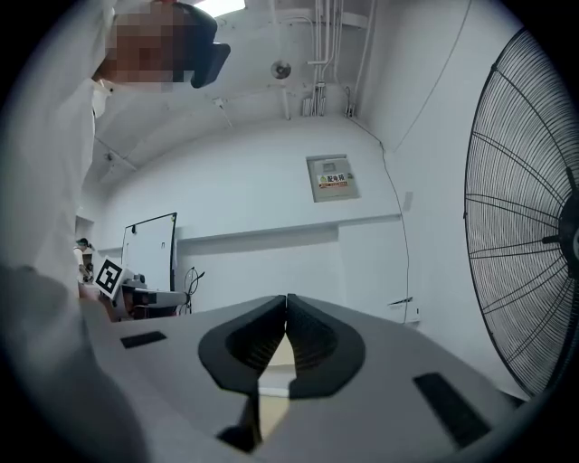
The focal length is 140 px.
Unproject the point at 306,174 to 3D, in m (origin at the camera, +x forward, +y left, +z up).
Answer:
(1.324, -0.167, 0.538)

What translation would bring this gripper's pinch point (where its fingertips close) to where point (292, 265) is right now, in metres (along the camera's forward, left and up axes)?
(1.146, -0.035, -0.305)

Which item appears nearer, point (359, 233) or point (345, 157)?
point (359, 233)

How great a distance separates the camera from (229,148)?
5.084 ft

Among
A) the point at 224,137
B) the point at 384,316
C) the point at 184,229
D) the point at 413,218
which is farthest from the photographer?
the point at 224,137

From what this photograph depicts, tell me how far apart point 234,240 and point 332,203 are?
3.413ft

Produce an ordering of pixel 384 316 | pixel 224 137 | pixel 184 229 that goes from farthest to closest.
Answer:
1. pixel 224 137
2. pixel 184 229
3. pixel 384 316

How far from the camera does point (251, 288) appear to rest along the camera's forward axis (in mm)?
1222

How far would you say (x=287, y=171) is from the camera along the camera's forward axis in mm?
1354

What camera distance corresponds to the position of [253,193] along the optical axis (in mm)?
1313

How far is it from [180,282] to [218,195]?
1.11 metres

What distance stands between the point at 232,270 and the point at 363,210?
138.5 cm

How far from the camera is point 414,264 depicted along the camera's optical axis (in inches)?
39.39

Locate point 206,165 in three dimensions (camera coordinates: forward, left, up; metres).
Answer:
(1.513, 1.064, 0.799)

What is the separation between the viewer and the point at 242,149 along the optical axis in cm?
151.6

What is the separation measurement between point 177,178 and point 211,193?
75.0cm

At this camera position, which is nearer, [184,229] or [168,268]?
[168,268]

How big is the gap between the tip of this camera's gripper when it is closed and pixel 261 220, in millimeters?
1153

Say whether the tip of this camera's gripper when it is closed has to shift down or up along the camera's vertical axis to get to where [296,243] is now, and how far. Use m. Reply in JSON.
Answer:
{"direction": "down", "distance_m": 0.106}

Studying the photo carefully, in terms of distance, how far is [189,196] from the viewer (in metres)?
1.40

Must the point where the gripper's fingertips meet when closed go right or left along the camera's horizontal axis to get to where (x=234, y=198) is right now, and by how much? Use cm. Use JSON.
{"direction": "left", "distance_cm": 55.0}

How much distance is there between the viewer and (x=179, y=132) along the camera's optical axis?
4.959ft

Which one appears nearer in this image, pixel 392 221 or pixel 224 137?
pixel 392 221

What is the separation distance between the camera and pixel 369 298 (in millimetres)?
1024

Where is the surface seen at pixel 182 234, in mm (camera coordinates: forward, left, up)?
(1268, 1169, -82)

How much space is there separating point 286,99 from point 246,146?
0.78 m

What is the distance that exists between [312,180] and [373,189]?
2.036 feet
